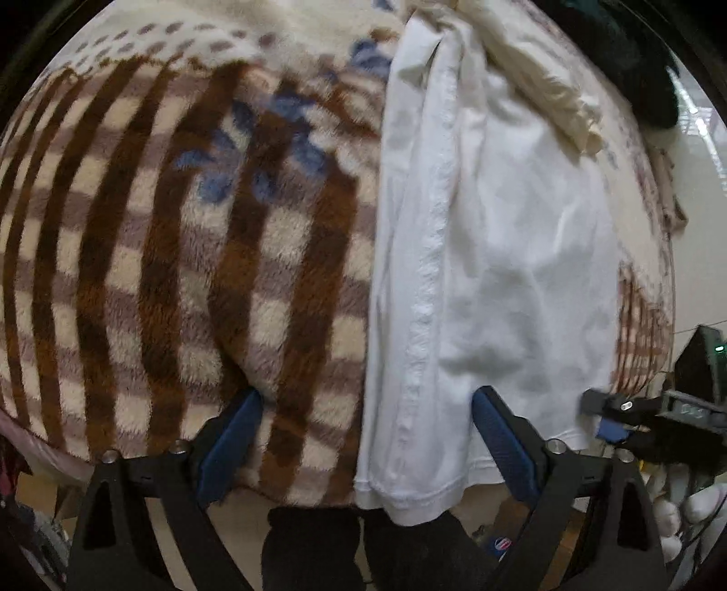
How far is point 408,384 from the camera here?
9.1 cm

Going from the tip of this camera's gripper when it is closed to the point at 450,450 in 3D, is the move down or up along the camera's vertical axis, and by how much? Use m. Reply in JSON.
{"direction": "down", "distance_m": 0.025}

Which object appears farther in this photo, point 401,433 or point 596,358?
point 596,358

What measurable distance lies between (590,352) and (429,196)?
0.492 ft

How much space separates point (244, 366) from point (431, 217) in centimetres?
8.1

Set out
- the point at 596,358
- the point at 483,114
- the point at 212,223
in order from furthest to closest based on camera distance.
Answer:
1. the point at 596,358
2. the point at 483,114
3. the point at 212,223

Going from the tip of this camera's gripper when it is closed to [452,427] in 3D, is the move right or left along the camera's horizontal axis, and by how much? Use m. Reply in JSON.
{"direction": "right", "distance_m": 0.037}

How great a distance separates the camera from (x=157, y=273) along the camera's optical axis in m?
0.070

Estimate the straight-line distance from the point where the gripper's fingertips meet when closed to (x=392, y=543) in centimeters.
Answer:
30.3

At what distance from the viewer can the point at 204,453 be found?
6.4cm

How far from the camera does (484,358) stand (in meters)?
0.115

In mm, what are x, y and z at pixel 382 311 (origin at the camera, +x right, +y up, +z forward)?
(7, -1, 95)

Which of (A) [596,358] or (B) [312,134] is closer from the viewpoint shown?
(B) [312,134]

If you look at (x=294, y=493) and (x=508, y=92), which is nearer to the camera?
(x=294, y=493)

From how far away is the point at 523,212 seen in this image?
0.394 ft

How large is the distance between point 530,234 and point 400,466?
0.408 feet

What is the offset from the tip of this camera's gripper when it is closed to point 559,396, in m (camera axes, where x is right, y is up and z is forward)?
(0.121, -0.019, 0.002)

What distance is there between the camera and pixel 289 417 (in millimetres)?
90

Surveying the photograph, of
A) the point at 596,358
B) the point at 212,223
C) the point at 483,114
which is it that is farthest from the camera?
the point at 596,358

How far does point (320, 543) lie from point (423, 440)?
1.047 ft

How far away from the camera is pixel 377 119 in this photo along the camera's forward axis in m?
0.096

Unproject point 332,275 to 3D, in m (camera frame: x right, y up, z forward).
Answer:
(-0.010, 0.011, 0.092)

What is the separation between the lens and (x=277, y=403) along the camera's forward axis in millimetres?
88

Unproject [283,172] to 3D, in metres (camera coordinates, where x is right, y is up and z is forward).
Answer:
(-0.027, 0.046, 0.083)

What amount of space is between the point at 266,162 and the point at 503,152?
120 millimetres

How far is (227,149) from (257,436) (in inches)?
4.00

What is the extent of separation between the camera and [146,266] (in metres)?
0.068
